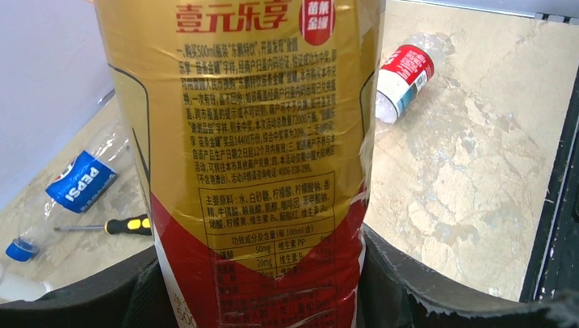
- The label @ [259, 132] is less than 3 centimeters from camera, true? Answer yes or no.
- No
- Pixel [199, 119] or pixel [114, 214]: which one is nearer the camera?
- The closer one is pixel [199, 119].
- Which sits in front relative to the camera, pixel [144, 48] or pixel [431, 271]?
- Pixel [144, 48].
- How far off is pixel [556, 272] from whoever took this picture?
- Estimated at 34.4 centimeters.
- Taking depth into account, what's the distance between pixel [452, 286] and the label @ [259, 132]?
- That's roughly 5.6 centimeters.
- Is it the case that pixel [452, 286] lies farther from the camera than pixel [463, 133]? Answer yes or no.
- No
